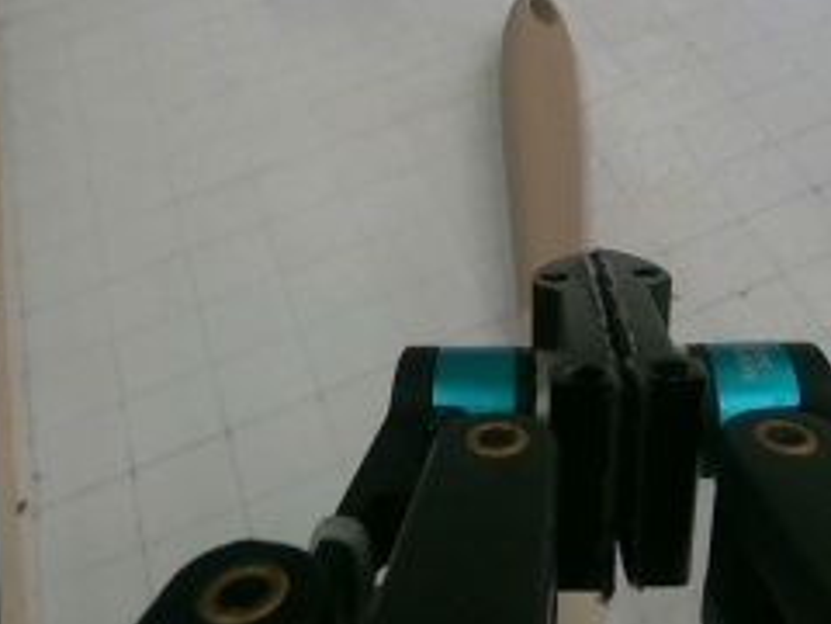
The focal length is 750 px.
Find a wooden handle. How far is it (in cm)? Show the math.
Pixel: (538, 60)
Opposite edges: (507, 151), (580, 147)
Apparent size = sqrt((580 - 507)^2 + (151 - 147)^2) = 73 px
Actual size: about 2.1 cm
Distance = focal length * actual size / apparent size = 750 * 2.1 / 73 = 21.6 cm
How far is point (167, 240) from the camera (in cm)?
21.8
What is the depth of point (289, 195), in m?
0.222
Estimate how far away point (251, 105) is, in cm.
24.4
